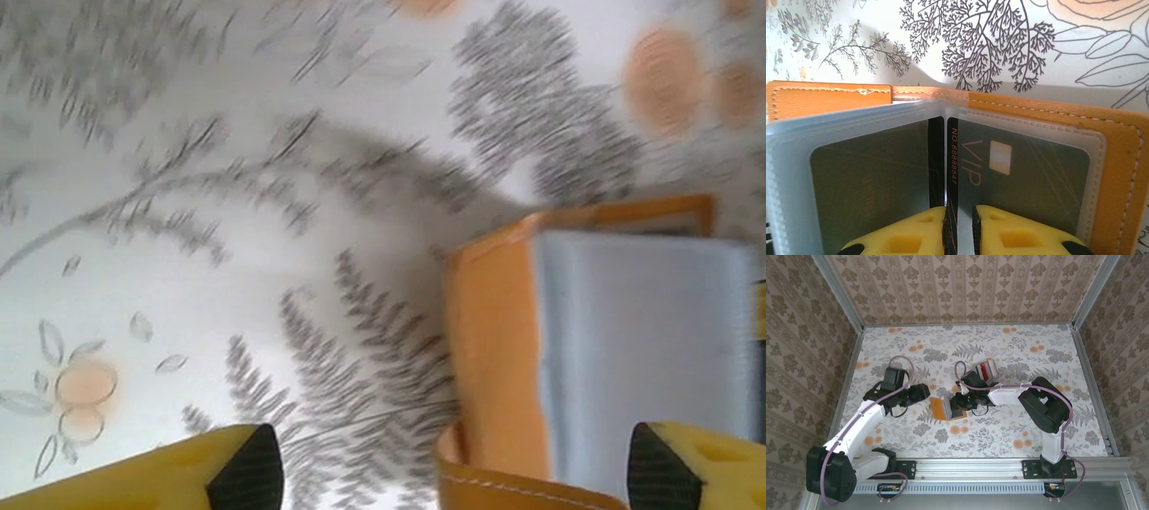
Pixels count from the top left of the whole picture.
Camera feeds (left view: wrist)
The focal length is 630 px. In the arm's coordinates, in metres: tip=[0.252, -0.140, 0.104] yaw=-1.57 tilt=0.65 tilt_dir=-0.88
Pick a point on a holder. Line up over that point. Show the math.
Holder: pixel (494, 336)
Where the gripper would land: (282, 330)
Gap right in the image ≈ 0.057 m
Gap up in the image ≈ -0.005 m
Image right, in the arm's axes = (cos(yaw), sin(yaw)) = (cos(-1.57), sin(-1.57)) = (0.001, -1.000)
Image up, in the arm's axes = (-sin(yaw), cos(yaw)) = (1.000, 0.001)
Move = gap right * image right + gap up * image up = 0.057 * (0.001, -1.000) + (-0.005) * (1.000, 0.001) = (-0.005, -0.057) m
Goal = tip + move = (0.252, -0.140) + (-0.005, -0.057) = (0.247, -0.197) m
Distance to move = sqrt((-0.005)^2 + (-0.057)^2) = 0.057 m
Lined up before moving (within 0.02 m)? 0.057 >= 0.02, so no
